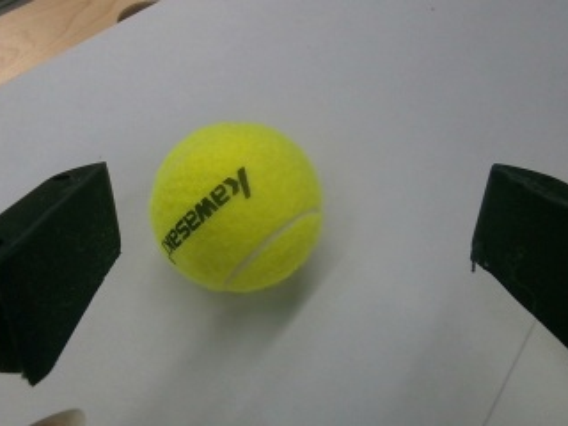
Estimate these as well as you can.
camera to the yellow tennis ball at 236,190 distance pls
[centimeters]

12.0 cm

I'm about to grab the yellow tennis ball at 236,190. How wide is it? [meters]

0.060 m

